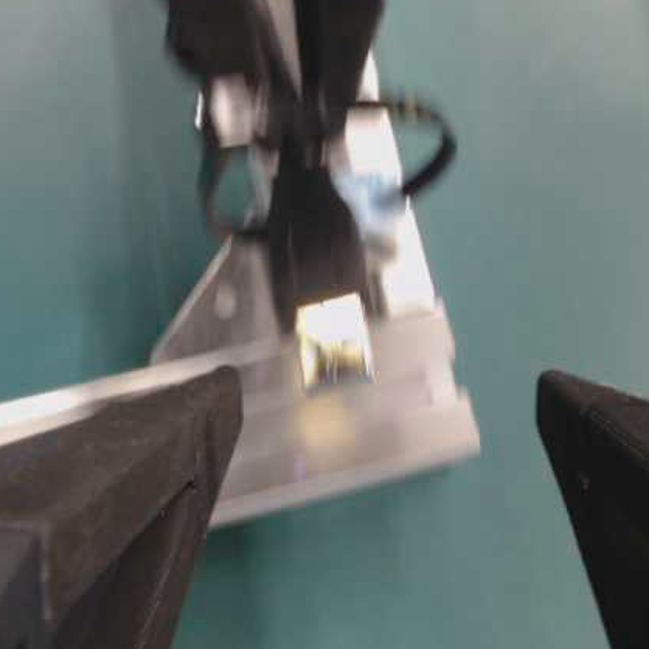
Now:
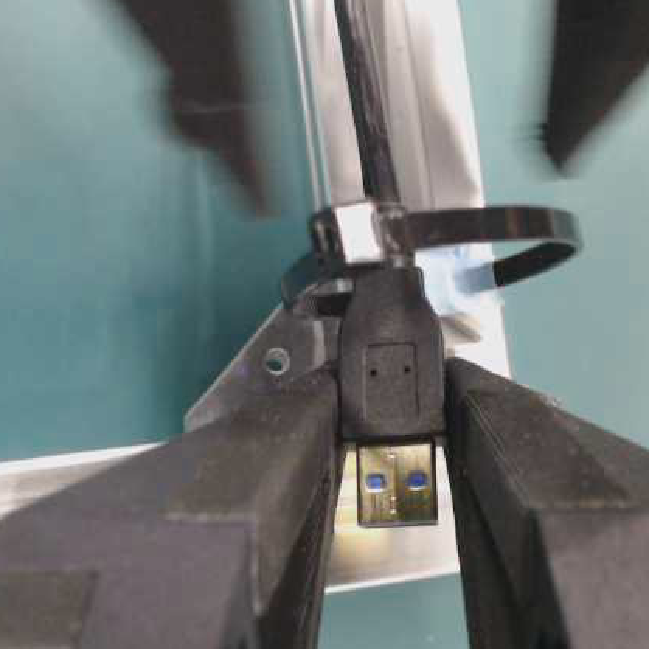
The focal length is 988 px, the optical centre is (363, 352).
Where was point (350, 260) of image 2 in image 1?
[228, 144]
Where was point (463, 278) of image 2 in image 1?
[378, 202]
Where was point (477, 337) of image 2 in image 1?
[396, 254]
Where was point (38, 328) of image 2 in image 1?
[20, 312]
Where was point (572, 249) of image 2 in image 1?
[449, 148]
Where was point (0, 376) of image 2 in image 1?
out of view
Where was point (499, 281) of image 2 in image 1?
[405, 195]
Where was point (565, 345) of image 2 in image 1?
[493, 268]
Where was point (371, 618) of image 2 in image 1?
[349, 531]
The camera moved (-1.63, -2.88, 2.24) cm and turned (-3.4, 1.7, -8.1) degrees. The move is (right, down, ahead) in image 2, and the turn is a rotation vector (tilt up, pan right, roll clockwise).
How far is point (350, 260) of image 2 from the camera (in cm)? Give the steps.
In image 1: (228, 144)
Lens distortion: small
Corrected for the turn = (228, 144) rotated by (3.4, -1.7, 8.1) degrees = (231, 62)
Shift in y = 62 − 260 = -198 px
Pixels from centre = 62 − 352 = -290 px
Depth = (focal length × move down − pixels from centre × move ahead) / shift = (988 × (-2.88) − (-290) × 2.24) / (-198) = (-2845.44 − (-649.6)) / (-198) = -2195.84 / (-198) = 11.1 cm
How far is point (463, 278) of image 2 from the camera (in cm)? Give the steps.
In image 1: (378, 202)
Lens distortion: small
Corrected for the turn = (378, 202) rotated by (3.4, -1.7, 8.1) degrees = (374, 143)
Shift in y = 143 − 278 = -135 px
Pixels from centre = 143 − 352 = -209 px
Depth = (focal length × move down − pixels from centre × move ahead) / shift = (988 × (-2.88) − (-209) × 2.24) / (-135) = (-2845.44 − (-468.16)) / (-135) = -2377.28 / (-135) = 17.6 cm
